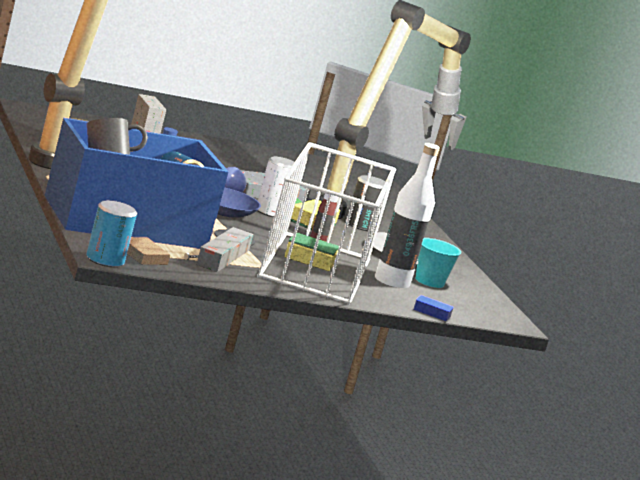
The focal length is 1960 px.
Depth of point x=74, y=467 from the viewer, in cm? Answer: 478 cm
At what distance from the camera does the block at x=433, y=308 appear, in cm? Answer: 393 cm
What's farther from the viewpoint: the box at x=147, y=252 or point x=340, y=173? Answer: point x=340, y=173
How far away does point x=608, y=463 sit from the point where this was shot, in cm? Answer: 579 cm
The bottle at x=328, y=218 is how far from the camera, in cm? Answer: 421 cm
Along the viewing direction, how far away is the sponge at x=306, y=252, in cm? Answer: 403 cm
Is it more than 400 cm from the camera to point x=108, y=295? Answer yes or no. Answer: yes
